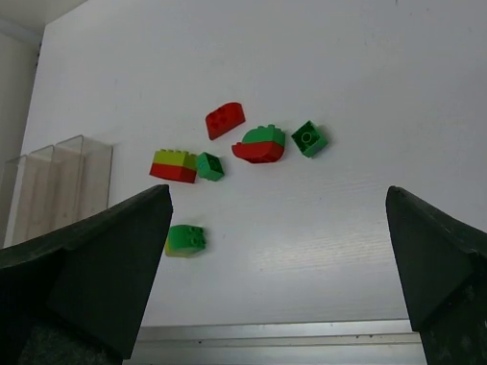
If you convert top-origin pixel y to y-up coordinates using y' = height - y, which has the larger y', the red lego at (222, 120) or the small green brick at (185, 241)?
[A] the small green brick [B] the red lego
B
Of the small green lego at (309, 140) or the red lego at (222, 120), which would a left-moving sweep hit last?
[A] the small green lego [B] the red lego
B
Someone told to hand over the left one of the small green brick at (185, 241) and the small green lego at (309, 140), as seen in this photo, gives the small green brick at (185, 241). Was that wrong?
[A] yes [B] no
B
